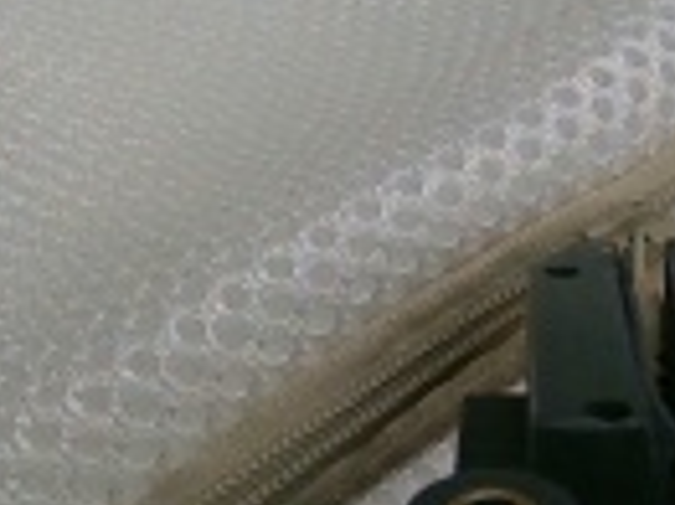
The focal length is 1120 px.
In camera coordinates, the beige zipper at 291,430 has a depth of 11 centimetres.
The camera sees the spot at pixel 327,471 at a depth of 12 centimetres.
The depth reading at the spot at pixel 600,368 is 8 centimetres.
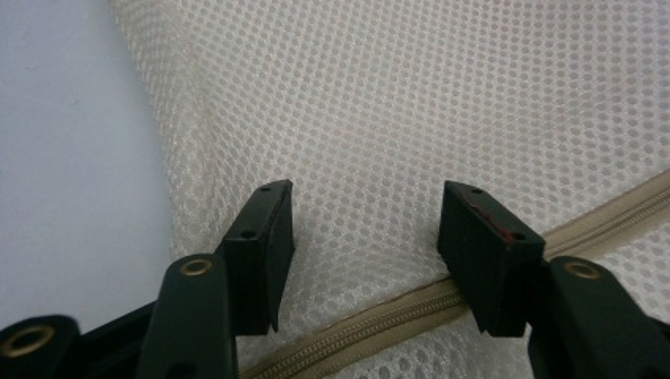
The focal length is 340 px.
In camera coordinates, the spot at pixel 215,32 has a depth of 15 centimetres.
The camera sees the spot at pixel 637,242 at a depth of 12 centimetres.
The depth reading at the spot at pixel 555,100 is 14 centimetres.
